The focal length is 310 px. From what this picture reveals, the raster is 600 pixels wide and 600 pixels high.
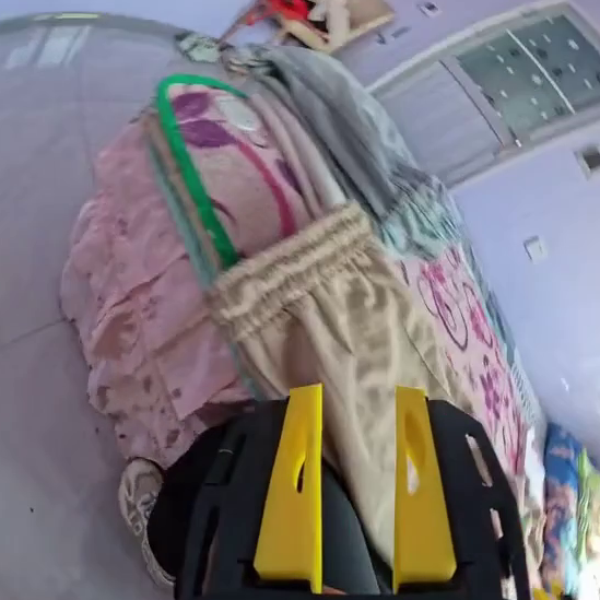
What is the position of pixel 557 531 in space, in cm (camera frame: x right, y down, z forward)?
(101.8, 86.5, 68.4)

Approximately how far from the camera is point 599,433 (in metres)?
1.27

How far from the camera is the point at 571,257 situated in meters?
1.34

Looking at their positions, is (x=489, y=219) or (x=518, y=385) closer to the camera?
(x=518, y=385)

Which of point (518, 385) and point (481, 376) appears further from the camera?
point (518, 385)

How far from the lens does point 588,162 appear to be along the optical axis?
119.7 cm

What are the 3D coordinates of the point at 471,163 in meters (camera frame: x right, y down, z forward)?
(0.957, -0.883, 1.625)

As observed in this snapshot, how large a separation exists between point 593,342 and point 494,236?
897 mm

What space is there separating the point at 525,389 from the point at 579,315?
23.28 inches

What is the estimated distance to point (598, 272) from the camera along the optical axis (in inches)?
48.95

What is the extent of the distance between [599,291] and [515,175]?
2.733ft

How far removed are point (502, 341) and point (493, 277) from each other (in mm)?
607

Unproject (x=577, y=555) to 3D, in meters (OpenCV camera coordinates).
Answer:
(1.121, 0.974, 0.594)

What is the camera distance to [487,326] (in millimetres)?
1100

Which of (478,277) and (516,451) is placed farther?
(478,277)

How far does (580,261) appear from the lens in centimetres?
130.6

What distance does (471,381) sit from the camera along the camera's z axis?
0.71 meters

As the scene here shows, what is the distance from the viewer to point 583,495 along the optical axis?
0.87 meters

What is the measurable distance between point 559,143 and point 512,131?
0.28 m

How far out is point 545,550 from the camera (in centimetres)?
63.2

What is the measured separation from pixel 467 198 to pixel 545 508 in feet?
5.72
